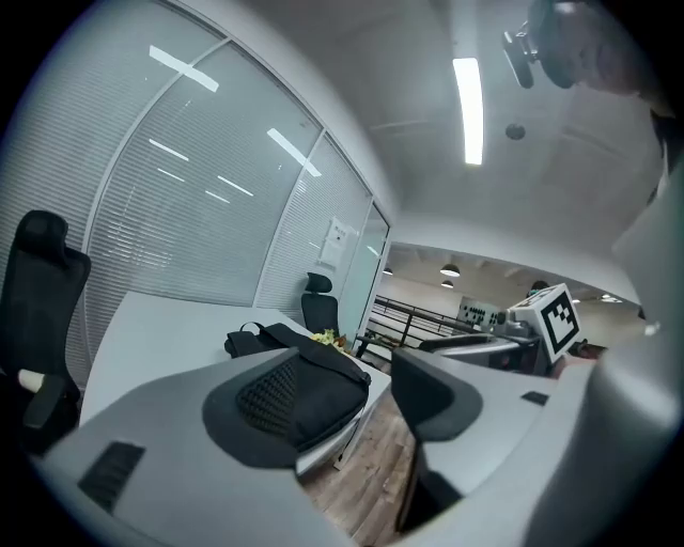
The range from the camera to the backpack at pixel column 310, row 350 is 46.4 cm.
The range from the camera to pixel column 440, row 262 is 426.0 cm.
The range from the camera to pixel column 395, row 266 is 479.1 cm.
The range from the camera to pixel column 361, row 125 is 156.5 cm.
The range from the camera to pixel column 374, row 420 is 123.1 cm.
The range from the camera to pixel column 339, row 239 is 172.9 cm.
